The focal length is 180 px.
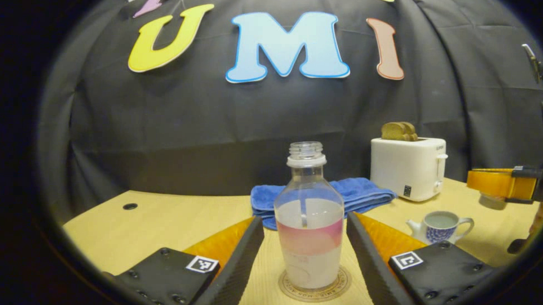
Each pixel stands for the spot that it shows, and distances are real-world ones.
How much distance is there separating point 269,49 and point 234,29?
0.527ft

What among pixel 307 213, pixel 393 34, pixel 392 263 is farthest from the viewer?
pixel 393 34

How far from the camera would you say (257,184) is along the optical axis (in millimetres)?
536

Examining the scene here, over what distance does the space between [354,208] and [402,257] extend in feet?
1.12

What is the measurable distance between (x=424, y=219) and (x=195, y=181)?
1.955 feet

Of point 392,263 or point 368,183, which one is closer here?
point 392,263

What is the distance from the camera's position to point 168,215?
0.40m

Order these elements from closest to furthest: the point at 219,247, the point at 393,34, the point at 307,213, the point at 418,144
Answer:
the point at 219,247 → the point at 307,213 → the point at 418,144 → the point at 393,34

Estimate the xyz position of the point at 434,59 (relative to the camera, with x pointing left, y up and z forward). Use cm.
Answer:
(-75.5, 50.0, 44.8)

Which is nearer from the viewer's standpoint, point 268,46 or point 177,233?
point 177,233

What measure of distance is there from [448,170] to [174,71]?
116.9 cm

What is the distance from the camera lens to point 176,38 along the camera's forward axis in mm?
446

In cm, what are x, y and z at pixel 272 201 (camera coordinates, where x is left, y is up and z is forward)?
(0.1, -13.3, 40.7)

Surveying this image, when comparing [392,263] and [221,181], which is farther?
[221,181]

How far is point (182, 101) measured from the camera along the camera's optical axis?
49.0cm

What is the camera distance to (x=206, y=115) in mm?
498

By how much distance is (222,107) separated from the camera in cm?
49.3

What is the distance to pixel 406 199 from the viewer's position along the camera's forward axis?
35.5 cm

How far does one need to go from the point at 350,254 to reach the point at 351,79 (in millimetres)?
536

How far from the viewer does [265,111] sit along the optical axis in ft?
1.62

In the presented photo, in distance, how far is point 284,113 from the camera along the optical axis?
0.50 metres

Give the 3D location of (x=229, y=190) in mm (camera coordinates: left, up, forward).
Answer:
(135, -138, 542)

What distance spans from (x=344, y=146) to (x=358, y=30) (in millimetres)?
500
